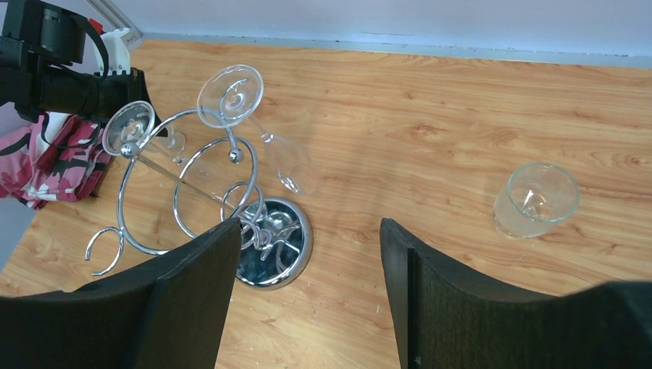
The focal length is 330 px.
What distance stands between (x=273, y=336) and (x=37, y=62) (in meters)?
0.45

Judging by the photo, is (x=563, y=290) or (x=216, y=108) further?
(x=563, y=290)

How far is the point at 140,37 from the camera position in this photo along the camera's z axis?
2.784ft

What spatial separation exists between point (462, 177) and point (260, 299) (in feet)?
1.16

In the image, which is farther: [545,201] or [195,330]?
[545,201]

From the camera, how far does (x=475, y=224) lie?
1.496ft

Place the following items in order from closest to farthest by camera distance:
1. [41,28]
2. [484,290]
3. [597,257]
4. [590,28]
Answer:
1. [484,290]
2. [41,28]
3. [597,257]
4. [590,28]

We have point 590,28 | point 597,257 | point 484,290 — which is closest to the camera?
point 484,290

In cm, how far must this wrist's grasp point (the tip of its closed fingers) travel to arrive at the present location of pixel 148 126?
28.4

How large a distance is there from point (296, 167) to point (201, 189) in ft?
0.60

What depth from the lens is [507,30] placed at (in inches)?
20.47

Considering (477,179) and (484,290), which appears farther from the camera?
(477,179)

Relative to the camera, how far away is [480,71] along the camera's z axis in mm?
542

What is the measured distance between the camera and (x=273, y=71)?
665 mm

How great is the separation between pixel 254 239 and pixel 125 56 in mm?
326

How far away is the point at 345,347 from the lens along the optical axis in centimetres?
44.1

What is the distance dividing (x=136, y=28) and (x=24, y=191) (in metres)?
0.47

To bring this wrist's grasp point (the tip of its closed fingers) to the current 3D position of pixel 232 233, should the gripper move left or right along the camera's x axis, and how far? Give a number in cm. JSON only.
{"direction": "left", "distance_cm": 3.1}

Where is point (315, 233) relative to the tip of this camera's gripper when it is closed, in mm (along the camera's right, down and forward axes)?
(-5, 59, 365)

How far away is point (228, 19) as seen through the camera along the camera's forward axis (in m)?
0.71

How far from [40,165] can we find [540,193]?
87.0cm

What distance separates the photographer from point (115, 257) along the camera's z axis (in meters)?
0.59

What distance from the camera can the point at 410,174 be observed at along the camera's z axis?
50.8 centimetres

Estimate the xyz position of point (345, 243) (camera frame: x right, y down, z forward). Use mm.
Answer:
(34, 91, 495)

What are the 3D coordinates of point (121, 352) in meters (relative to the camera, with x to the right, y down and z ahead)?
(-0.039, 0.033, 0.063)

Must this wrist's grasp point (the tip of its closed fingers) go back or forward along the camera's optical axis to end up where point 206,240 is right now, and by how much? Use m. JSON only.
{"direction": "back", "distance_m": 0.035}

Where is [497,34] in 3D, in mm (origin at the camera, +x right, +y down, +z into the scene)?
(283, -240, 530)
